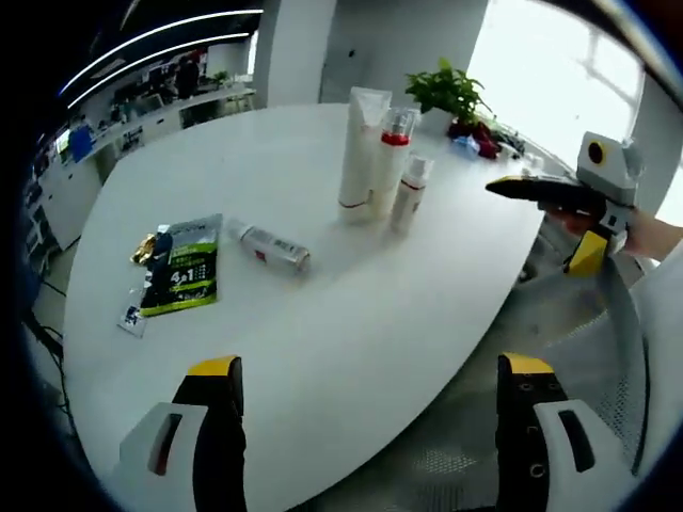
How far away does the red collar near (395, 139) sit from the point where this was shot? Measure in inches. 10.1
How far into the scene is the small white bottle near (410, 192), counting from the camera? Measure in inches. 10.6
Which one is farther, camera-wise: the potted plant near (454, 91) or the white table near (352, 321)? potted plant
the camera and the green sachet near (183, 277) more than 3 inches apart? Yes
